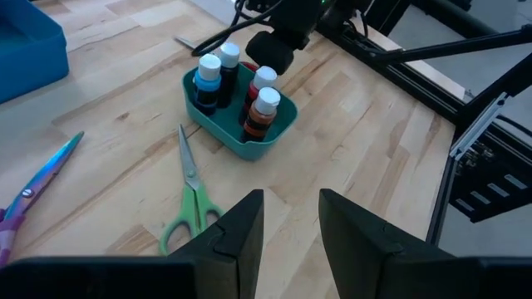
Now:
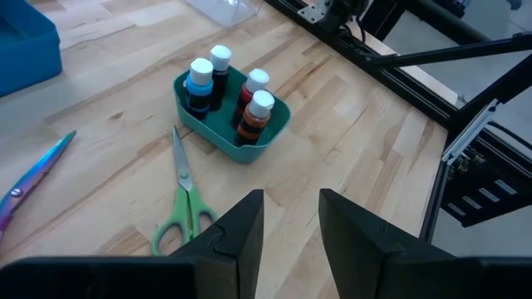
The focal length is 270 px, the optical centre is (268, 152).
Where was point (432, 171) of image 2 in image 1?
[440, 167]
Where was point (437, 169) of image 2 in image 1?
[445, 164]
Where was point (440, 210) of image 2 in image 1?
[448, 206]
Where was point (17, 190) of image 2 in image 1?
[29, 191]
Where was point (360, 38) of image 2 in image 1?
[363, 33]
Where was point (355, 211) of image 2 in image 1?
on the gripper
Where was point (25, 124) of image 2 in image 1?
[34, 125]
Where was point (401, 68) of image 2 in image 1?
[407, 63]
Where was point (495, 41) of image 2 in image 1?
[503, 34]
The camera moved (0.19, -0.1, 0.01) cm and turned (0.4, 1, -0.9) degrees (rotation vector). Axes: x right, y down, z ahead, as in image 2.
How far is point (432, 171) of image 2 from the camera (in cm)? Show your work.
Match in image 1: (440, 167)
Lens distortion: small
Corrected for the turn = (440, 167) rotated by (-0.4, -1, 0.9) degrees = (433, 171)
Parallax in x = 433 − 432 = 1 px, too small to triangulate
Estimated depth ≈ 50.6 cm
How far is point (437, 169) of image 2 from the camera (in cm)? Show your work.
Match in image 1: (445, 164)
Lens distortion: small
Corrected for the turn = (445, 164) rotated by (-0.4, -1, 0.9) degrees = (438, 168)
Parallax in x = 438 − 437 = 1 px, too small to triangulate
Estimated depth ≈ 51.5 cm
